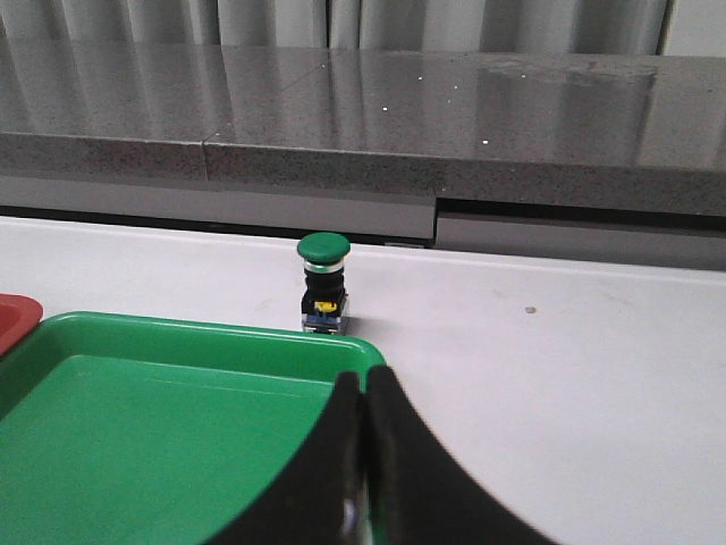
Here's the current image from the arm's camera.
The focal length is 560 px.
A vertical line starts at the photo's centre and slides sideways. To cross the green tray near (148, 428) before reaching a side edge, which way should it slide, left or right?
left
Which side of the green tray near (148, 428) would you tap to send it away from the middle of the picture, right or left?
right
